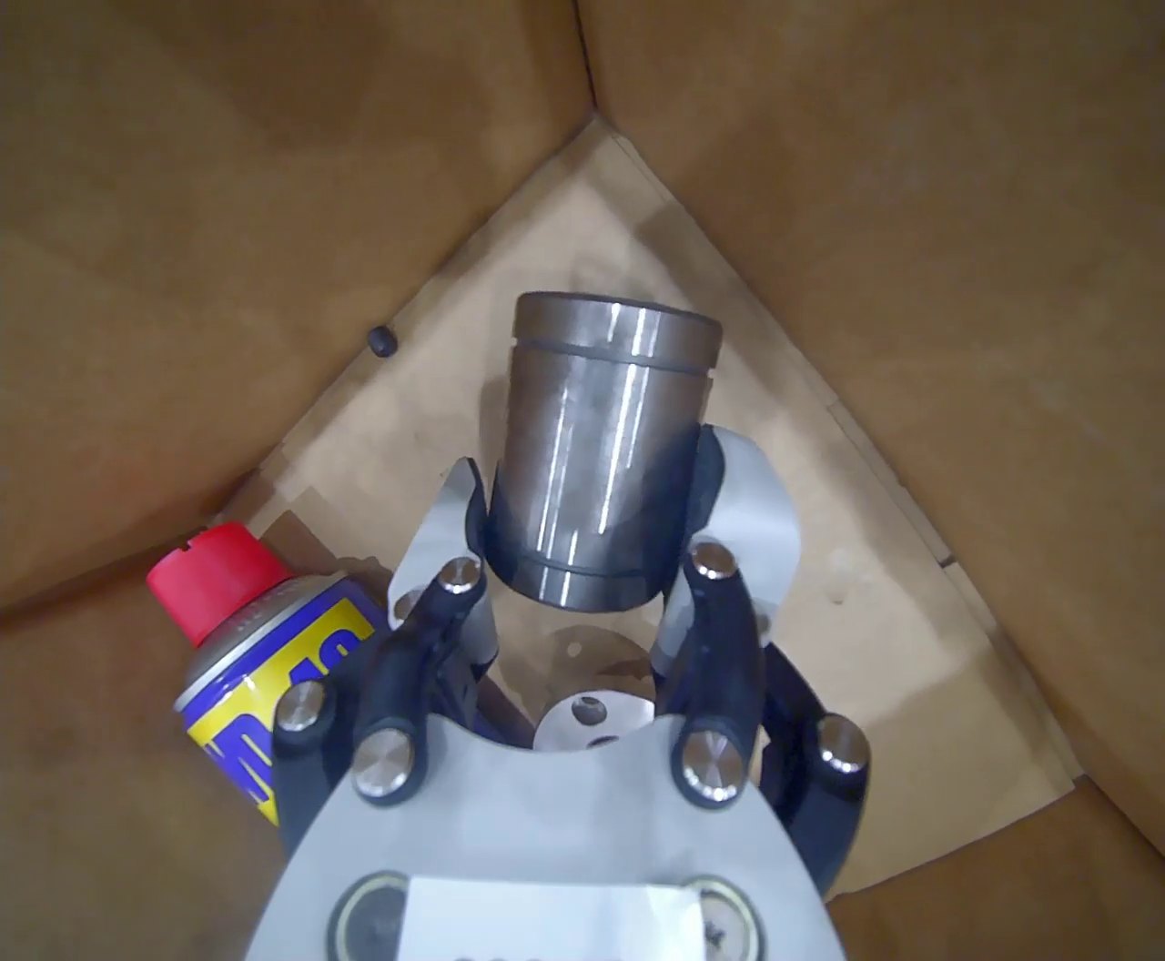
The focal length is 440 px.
width of the grey metal cylinder seen at x=608, y=381: 43 millimetres
the grey metal cylinder seen at x=608, y=381 estimated length: 67 millimetres
